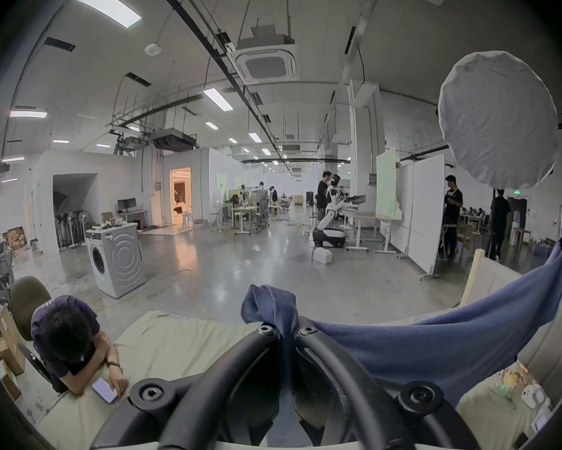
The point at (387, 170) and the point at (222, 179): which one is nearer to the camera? the point at (387, 170)
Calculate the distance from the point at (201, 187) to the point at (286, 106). 4.40m
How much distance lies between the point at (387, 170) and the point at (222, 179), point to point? 5.98m
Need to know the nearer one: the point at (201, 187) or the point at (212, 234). the point at (212, 234)
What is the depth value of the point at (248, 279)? 2.49m
